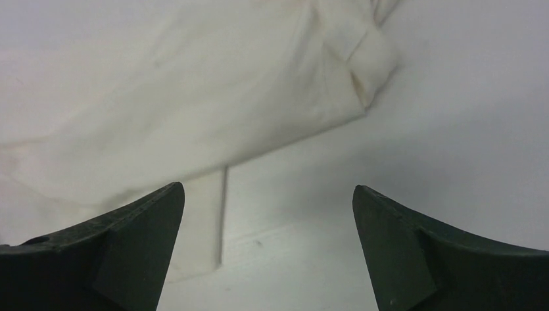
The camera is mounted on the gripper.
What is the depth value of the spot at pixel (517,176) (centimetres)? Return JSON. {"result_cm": 24.9}
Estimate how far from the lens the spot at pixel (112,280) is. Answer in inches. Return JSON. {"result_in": 3.2}
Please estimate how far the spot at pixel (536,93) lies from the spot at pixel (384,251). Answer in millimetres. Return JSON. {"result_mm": 250}
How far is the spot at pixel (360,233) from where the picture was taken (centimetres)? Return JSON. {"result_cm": 13.7}
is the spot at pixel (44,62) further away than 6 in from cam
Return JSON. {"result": true}
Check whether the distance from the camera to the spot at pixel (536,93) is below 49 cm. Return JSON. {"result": true}
